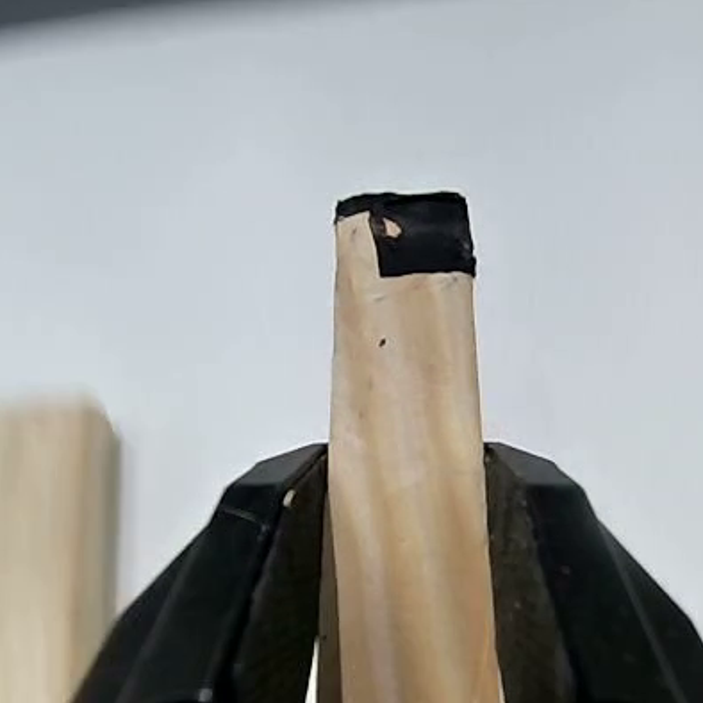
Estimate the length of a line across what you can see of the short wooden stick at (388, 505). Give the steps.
Actual span: about 2.7 cm
Endpoints: (328, 504), (487, 509)
Span in the image = sqrt((487 - 328)^2 + (509 - 504)^2) = 159 px
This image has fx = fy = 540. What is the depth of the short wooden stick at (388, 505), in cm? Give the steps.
Depth = focal length * actual span / span in the image = 540 * 2.7 / 159 = 9.2 cm
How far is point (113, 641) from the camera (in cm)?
5.9
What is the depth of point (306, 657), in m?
0.08
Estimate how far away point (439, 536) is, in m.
0.09
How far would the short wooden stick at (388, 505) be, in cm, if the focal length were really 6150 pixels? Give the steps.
Depth = focal length * actual span / span in the image = 6150 * 2.7 / 159 = 104.4 cm
